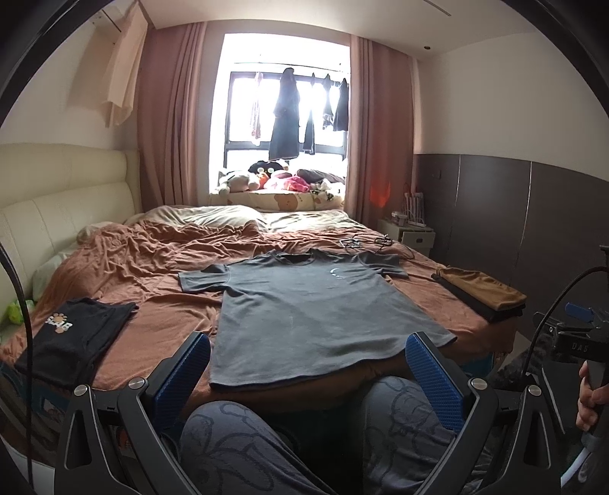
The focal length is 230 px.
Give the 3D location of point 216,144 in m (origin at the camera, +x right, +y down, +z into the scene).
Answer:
(-0.829, -1.095, 1.838)

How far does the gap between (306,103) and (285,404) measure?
8.733ft

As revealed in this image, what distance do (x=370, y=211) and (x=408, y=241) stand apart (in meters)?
0.480

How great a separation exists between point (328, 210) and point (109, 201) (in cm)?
174.6

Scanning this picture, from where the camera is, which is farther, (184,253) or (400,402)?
(184,253)

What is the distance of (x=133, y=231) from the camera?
0.887 m

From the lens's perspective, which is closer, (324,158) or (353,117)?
(353,117)

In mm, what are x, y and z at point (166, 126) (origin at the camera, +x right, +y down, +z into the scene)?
(-1150, -1124, 1420)

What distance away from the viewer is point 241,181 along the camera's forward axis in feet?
6.201

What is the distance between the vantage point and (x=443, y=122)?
1.652 meters

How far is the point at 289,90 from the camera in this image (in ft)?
6.433

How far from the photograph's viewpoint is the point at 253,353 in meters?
0.429

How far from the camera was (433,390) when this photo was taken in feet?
0.264

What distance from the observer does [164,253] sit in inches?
34.85

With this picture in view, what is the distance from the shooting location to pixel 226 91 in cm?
191.3

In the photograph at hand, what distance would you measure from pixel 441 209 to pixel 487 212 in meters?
0.525

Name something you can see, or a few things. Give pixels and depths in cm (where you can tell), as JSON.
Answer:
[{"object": "grey T-shirt", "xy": [312, 305], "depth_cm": 63.3}, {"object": "brown bedspread", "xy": [145, 267], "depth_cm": 78.9}, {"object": "black printed shirt", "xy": [72, 335]}]

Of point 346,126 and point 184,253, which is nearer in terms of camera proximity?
point 184,253
